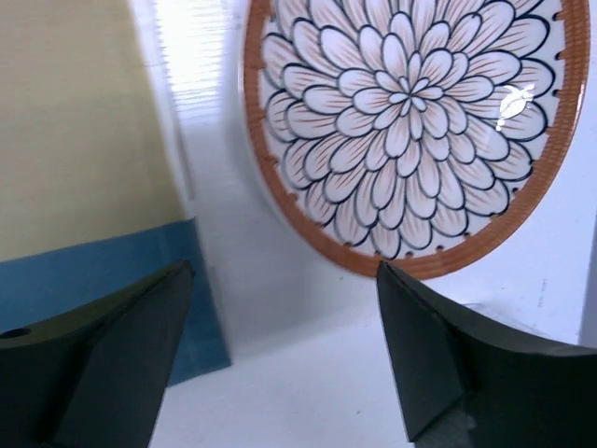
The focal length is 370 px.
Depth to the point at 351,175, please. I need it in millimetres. 218 millimetres
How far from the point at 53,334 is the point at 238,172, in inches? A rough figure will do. 5 inches
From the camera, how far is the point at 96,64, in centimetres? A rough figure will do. 16 centimetres
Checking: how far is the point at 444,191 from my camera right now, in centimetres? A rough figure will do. 24 centimetres
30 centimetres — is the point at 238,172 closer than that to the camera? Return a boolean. true
